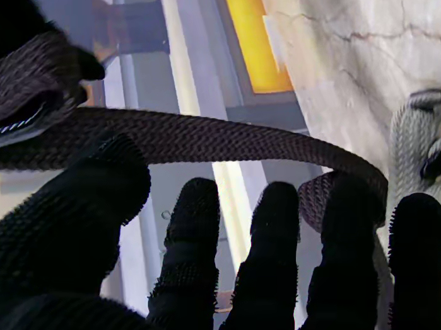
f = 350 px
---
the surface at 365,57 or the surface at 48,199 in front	the surface at 48,199
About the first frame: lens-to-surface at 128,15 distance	59 cm
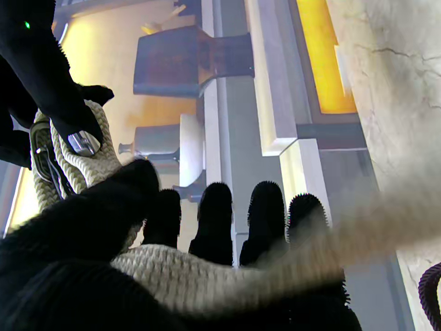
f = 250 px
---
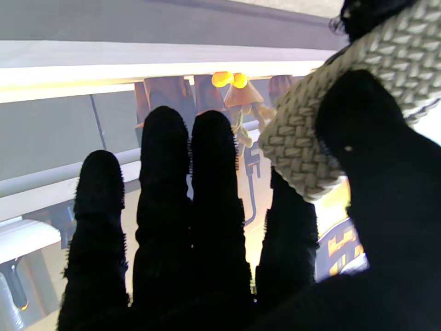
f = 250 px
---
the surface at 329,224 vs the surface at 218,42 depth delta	35 cm
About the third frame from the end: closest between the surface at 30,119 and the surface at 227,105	the surface at 30,119
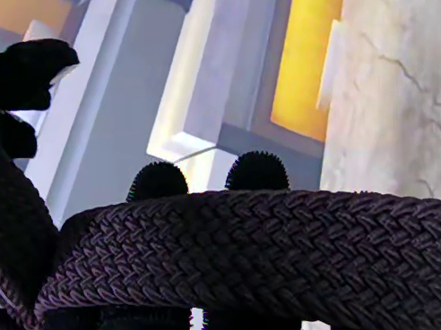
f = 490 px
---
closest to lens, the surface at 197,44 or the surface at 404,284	the surface at 404,284
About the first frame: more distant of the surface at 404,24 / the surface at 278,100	the surface at 278,100
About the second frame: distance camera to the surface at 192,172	45 cm
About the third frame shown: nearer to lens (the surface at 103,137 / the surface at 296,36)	the surface at 103,137
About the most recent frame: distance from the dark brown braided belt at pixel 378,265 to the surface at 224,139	42 cm
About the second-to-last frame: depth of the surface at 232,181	10 cm
